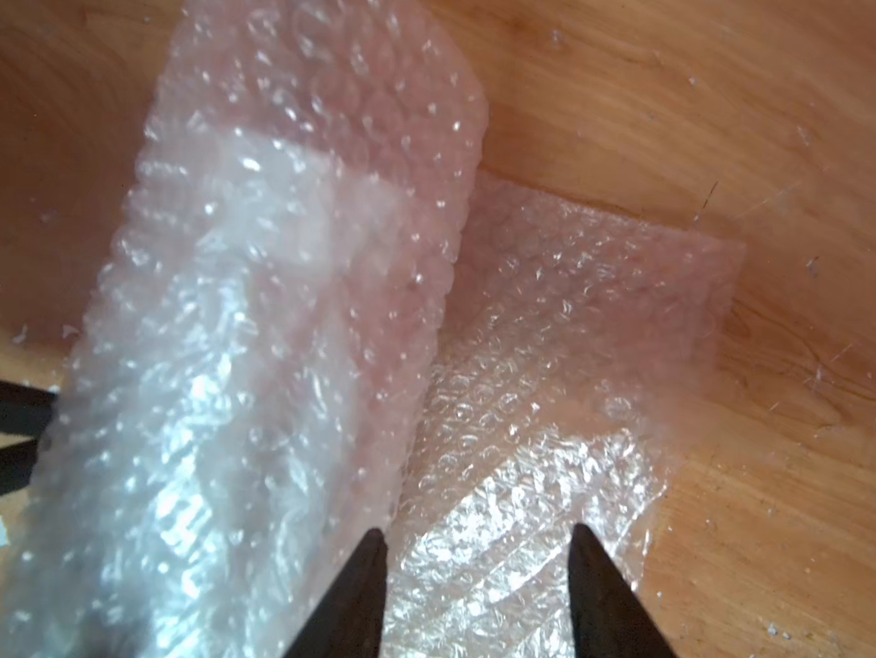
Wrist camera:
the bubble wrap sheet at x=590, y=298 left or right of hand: right
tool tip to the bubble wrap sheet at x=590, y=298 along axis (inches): 3.7
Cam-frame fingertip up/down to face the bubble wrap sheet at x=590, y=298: up
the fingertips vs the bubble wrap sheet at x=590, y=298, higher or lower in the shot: lower
